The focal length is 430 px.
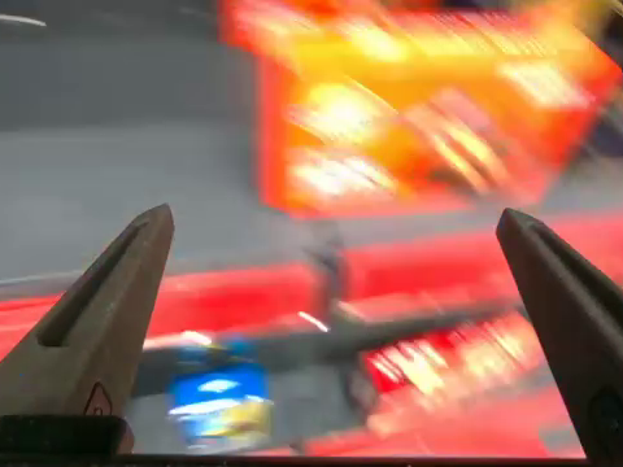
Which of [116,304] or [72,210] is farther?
[72,210]

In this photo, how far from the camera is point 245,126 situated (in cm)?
31.0

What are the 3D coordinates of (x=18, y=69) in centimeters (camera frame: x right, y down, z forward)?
(-23.5, -13.2, 33.5)

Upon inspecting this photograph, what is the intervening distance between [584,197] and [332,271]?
0.176 m

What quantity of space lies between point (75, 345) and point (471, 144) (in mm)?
242

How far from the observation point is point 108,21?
39.8cm

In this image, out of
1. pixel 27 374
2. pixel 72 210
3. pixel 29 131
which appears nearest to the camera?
pixel 27 374

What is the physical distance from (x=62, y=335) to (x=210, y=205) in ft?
0.588

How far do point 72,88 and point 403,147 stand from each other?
0.258 m

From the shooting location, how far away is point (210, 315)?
0.244 m

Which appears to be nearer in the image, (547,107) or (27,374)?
(27,374)

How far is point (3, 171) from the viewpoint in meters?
0.261

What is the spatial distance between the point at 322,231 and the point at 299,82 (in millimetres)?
84

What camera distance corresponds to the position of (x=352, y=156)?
242 mm

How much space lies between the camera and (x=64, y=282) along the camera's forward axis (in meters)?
0.216

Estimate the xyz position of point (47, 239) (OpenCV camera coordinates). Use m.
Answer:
(-0.145, 0.003, 0.230)

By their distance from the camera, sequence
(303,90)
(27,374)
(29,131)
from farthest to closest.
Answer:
(29,131) > (303,90) > (27,374)

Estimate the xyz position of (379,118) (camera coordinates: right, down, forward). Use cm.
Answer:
(3.7, -6.3, 23.1)

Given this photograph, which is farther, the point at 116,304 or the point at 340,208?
the point at 340,208

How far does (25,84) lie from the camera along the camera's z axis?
1.058ft

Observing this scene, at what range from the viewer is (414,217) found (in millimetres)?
259

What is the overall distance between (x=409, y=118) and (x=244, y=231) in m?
0.112

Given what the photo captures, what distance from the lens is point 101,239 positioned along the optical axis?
0.763ft
